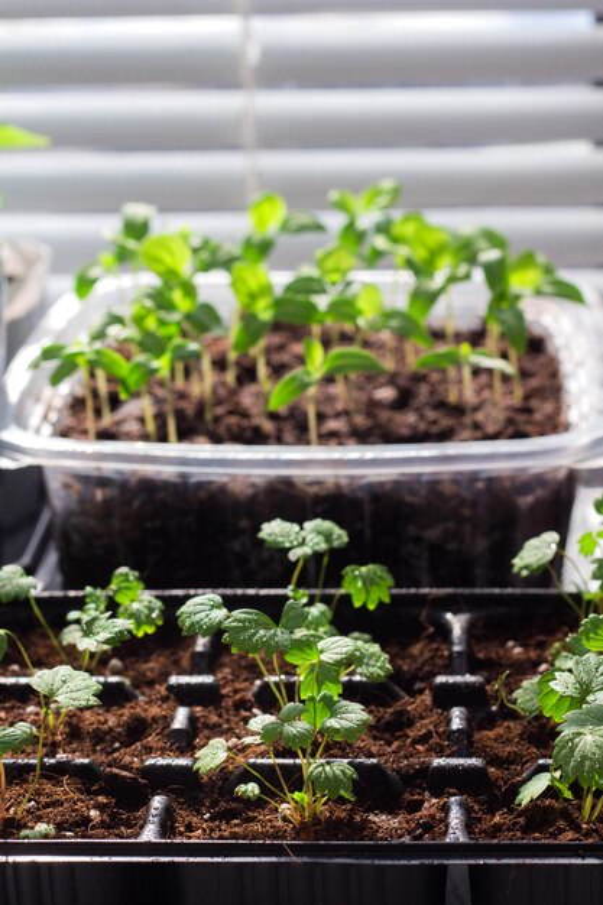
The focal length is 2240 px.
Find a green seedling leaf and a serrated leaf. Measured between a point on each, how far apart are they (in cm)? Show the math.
Green seedling leaf: pixel (97, 632), depth ≈ 57.7 cm
Serrated leaf: pixel (67, 687), depth ≈ 55.9 cm
Difference across the image ≈ 1.4 cm
Depth difference = 57.7 − 55.9 = 1.8 cm
Total distance = √(difference across the image² + depth difference²) = √(1.4² + 1.8²) = 2.3 cm
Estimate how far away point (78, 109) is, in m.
0.828
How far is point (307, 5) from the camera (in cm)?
79.9
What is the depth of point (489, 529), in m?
0.690
